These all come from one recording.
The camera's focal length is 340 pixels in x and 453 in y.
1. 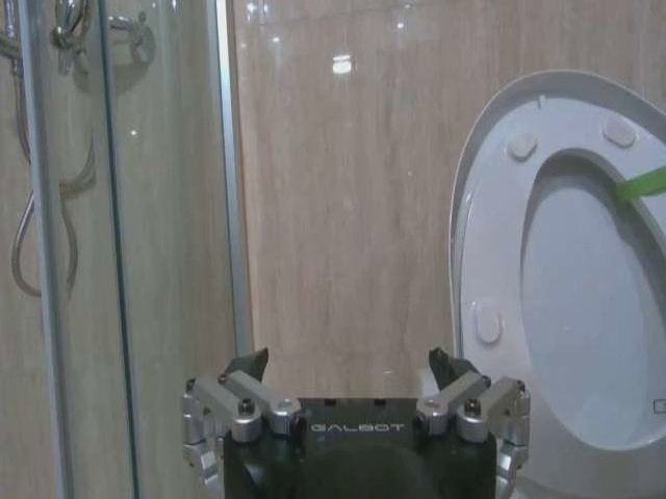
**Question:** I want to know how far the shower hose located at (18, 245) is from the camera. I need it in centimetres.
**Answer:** 81.9 centimeters.

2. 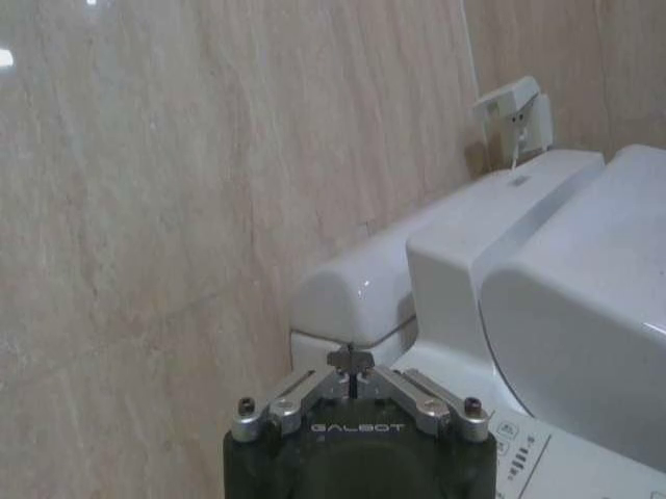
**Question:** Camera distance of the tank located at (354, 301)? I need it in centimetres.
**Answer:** 34.9 centimeters.

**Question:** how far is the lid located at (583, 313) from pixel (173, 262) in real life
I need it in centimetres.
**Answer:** 39.2 centimeters.

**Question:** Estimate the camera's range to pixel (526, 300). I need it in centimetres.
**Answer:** 24.2 centimeters.

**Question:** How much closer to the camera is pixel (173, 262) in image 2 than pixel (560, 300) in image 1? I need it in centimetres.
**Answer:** 8.9 centimeters.

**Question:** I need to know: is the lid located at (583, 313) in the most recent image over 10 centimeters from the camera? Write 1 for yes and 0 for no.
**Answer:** 1

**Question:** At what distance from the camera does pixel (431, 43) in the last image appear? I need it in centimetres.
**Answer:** 72.2 centimeters.

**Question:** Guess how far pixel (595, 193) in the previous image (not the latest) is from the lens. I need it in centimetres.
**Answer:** 48.4 centimeters.

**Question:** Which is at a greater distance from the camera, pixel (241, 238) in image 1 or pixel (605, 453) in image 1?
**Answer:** Pixel (241, 238) in image 1.

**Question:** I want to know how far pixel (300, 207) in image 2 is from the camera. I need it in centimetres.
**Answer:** 49.6 centimeters.

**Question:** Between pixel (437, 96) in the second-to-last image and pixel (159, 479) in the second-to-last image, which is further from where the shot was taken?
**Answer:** Pixel (437, 96) in the second-to-last image.

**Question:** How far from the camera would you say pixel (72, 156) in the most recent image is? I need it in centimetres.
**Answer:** 34.9 centimeters.

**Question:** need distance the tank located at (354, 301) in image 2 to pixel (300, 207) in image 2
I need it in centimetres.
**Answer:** 18.6 centimeters.

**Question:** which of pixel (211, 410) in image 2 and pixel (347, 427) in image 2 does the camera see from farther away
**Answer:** Pixel (211, 410) in image 2.

